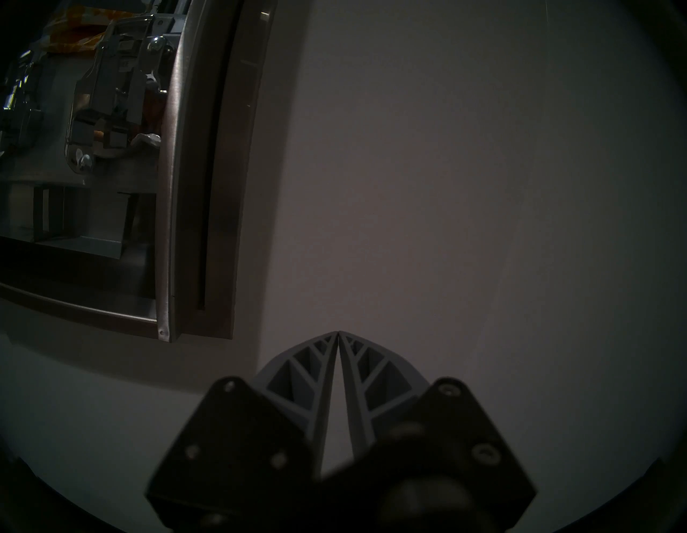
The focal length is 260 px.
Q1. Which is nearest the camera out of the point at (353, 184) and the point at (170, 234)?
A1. point at (170, 234)

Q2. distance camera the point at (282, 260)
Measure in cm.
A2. 21.7

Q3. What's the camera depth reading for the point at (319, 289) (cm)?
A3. 22.6

